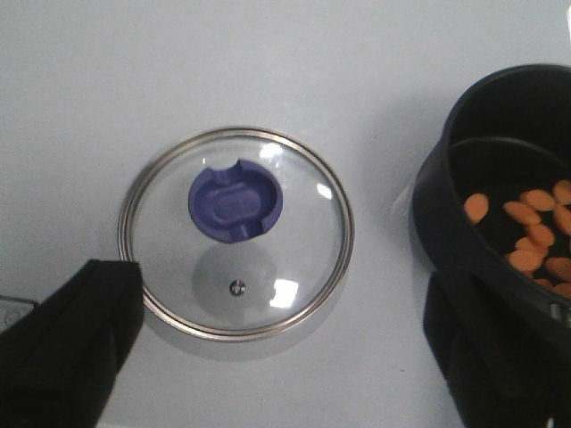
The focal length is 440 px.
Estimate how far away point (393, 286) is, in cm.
32.2
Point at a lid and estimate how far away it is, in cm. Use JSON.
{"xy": [236, 220], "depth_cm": 28.3}
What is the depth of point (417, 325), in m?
0.311
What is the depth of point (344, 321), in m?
0.310
